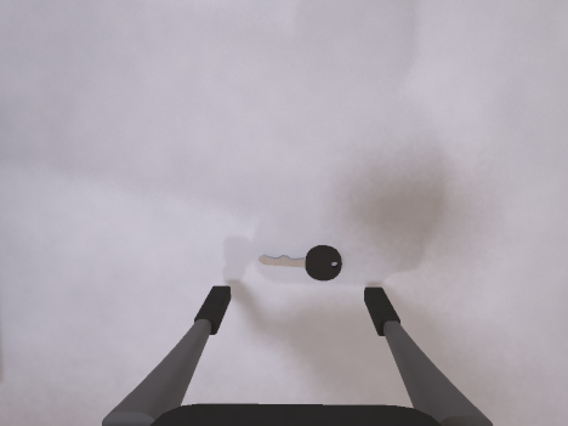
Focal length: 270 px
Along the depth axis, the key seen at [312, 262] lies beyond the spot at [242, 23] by 1.2 inches.
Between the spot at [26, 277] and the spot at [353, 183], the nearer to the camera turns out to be the spot at [353, 183].
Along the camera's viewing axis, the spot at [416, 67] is 4.8 inches out.
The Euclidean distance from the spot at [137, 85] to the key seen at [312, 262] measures 5.1 inches.
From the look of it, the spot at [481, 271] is 5.9 inches from the camera.
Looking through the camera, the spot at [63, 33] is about 5.1 inches away.
